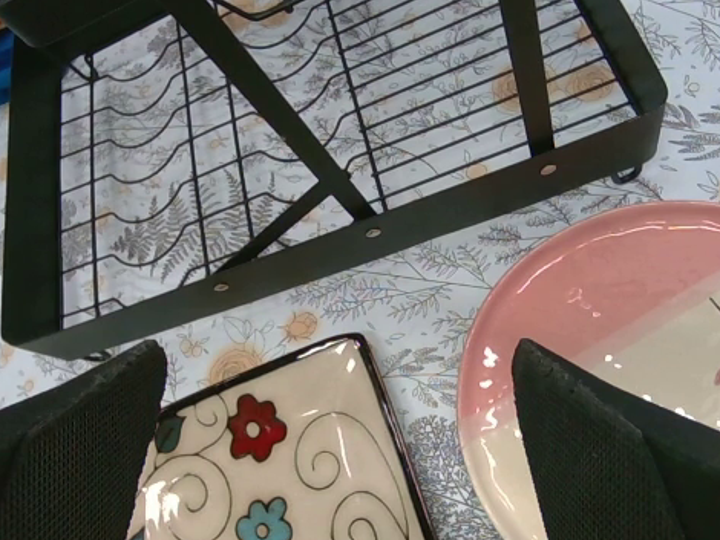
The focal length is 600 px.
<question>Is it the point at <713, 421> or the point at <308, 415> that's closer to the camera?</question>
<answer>point at <713, 421></answer>
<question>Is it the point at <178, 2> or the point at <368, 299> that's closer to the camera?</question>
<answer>point at <178, 2></answer>
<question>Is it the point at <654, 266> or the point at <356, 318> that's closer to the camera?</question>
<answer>point at <654, 266></answer>
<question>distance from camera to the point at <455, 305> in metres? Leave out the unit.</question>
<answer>0.354</answer>
